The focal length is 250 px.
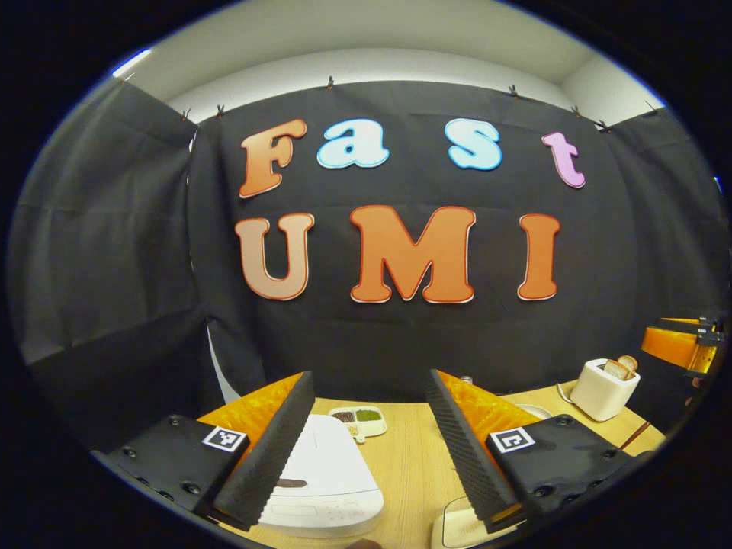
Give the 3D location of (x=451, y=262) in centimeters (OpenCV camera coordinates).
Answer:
(23.4, -3.7, 64.1)

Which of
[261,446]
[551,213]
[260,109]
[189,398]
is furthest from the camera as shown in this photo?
[260,109]

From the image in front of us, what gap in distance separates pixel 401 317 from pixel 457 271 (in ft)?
0.716

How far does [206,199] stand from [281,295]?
0.601 metres

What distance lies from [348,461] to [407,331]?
459mm

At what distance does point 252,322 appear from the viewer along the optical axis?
2.849 ft

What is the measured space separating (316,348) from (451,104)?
1.066 metres

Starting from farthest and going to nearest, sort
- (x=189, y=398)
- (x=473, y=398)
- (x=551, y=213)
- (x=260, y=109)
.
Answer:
(x=260, y=109) > (x=189, y=398) > (x=551, y=213) > (x=473, y=398)

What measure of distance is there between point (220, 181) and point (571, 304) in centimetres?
143.3

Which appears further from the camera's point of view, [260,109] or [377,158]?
[260,109]

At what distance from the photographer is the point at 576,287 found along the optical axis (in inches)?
21.93

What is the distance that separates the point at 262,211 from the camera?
788 millimetres

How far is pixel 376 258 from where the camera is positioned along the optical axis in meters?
0.694

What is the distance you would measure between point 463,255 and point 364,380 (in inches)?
21.39

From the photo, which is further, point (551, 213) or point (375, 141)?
point (375, 141)

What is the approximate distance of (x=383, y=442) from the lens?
474mm

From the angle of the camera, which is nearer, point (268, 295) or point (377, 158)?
point (377, 158)

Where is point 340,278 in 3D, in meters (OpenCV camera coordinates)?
(-0.077, 0.014, 0.732)

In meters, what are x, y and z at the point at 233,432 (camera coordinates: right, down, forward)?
(-0.050, 0.067, 0.063)

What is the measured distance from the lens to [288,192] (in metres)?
0.757

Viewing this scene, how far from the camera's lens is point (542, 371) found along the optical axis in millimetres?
600

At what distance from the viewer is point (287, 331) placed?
795 mm

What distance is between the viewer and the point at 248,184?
79.6cm
